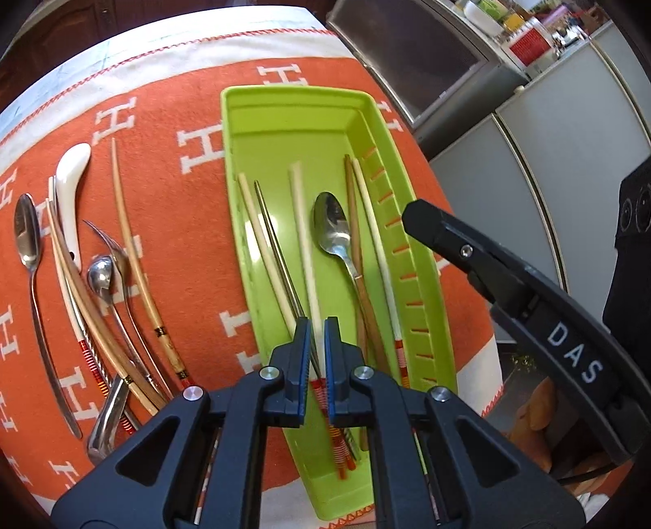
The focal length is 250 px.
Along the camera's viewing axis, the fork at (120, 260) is 134 mm out.
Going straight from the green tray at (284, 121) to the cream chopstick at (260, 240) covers 100 mm.
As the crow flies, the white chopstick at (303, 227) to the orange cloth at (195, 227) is 76 mm.
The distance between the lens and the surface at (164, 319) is 138 mm.
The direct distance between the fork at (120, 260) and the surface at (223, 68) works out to 208 mm.
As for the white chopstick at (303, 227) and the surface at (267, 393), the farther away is the white chopstick at (303, 227).
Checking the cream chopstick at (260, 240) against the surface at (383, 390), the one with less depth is the surface at (383, 390).
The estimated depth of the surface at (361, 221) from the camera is 194 mm.
